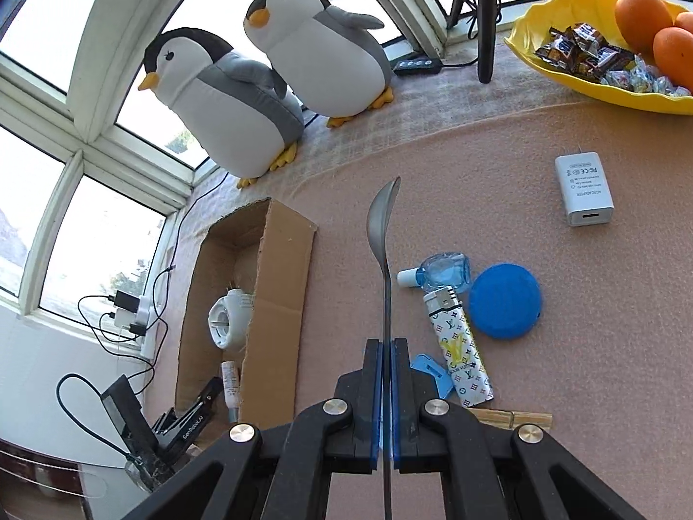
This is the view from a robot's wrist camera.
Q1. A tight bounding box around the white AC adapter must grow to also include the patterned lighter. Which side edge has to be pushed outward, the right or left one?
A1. left

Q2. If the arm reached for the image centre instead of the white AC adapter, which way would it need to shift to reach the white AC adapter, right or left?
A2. right

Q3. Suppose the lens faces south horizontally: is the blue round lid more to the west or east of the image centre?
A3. west

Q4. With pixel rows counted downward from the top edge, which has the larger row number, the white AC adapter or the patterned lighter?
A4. the patterned lighter

